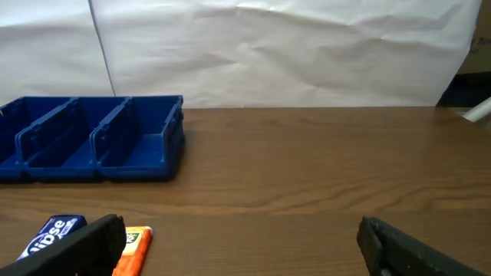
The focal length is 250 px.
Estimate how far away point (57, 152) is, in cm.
39.8
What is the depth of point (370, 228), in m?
0.092
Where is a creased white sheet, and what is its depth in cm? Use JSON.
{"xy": [239, 53], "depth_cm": 53.1}
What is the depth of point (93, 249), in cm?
7.7
